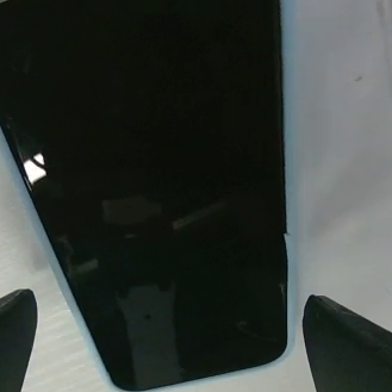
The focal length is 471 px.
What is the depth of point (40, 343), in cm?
17.7
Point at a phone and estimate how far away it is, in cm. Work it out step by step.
Position in the image: (145, 184)
Opposite edges: (31, 199), (282, 148)
Apparent size = √((282 − 31)² + (199 − 148)²) = 256 px
True size ≈ 7.0 cm
Distance from the camera = focal length × true size / apparent size = 471 × 7.0 / 256 = 12.9 cm
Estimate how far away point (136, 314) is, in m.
0.160
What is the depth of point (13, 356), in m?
0.128
